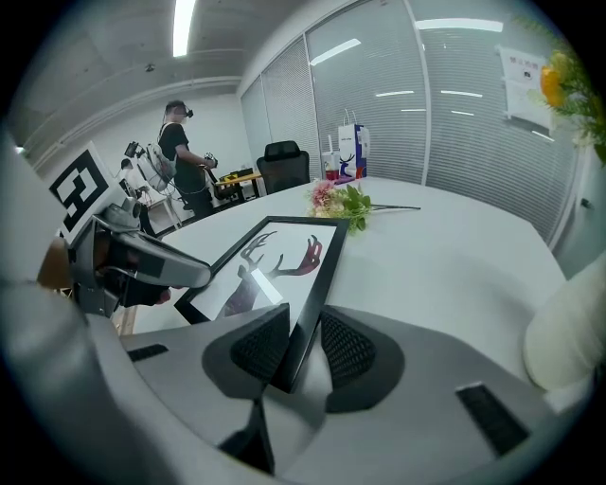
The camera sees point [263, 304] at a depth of 12.4 cm.
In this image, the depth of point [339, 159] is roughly 62.3 cm.
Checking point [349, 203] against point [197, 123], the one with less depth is point [349, 203].
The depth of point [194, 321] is 10.2 cm.
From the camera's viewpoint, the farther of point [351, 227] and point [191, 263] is point [351, 227].
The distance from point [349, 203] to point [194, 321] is 31.0 cm.
